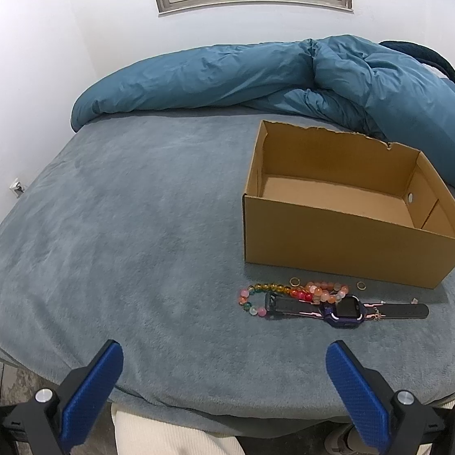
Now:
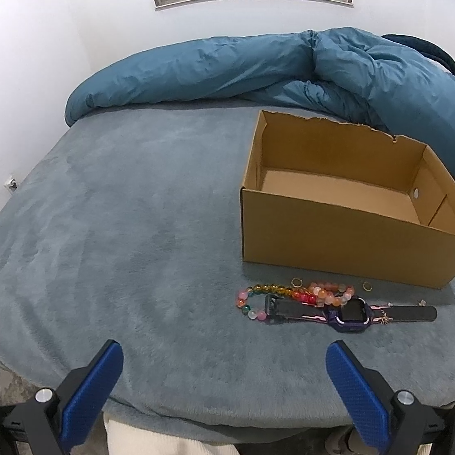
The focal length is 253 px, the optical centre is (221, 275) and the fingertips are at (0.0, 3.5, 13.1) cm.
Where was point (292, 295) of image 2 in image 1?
[290, 293]
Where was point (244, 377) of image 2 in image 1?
[246, 368]
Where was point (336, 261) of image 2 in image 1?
[332, 262]
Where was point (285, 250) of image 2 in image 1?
[284, 252]
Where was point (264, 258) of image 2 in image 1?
[265, 260]
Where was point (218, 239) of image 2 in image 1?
[221, 241]
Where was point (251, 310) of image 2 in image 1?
[252, 307]
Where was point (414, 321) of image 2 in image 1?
[406, 318]
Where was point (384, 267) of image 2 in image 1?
[377, 268]
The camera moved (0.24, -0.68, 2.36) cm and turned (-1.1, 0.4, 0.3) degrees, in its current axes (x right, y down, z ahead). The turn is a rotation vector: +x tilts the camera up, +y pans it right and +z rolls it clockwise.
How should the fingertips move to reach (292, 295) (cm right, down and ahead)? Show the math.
In image 1: (290, 293)
Lens distortion: small
With the camera's turn undone = (290, 293) rotated by (1.1, -0.4, -0.3) degrees = (288, 288)
Parallax in y = 288 - 295 = -7 px, too small to triangulate
Depth by eye ~ 27.5 cm
Right of the camera ~ 7.9 cm
Down from the camera ~ 2.2 cm
From the fingertips = (right, down, depth) - fingertips = (7.9, 2.2, 27.5) - (0.0, 3.5, 13.1) = (7.9, -1.3, 14.4) cm
Is that point where the fingertips would close? no
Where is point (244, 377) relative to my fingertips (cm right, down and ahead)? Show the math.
In image 1: (246, 368)
Lens distortion: small
With the camera's turn undone = (246, 368) rotated by (1.1, -0.4, -0.3) degrees = (245, 362)
Parallax in y = 362 - 377 = -15 px
Pixels from centre = 362 - 275 = 87 px
Depth = (focal length * move down - pixels from centre * move ahead) / parallax = (253 * (-0.68) - 87 * 2.36) / (-15) = (-172.04 - 205.32) / (-15) = -377.36 / (-15) = 25.2 cm
Right of the camera ~ 2.4 cm
Down from the camera ~ 10.7 cm
From the fingertips = (right, down, depth) - fingertips = (2.4, 10.7, 25.2) - (0.0, 3.5, 13.1) = (2.4, 7.2, 12.1) cm
Is that point where the fingertips would close? no
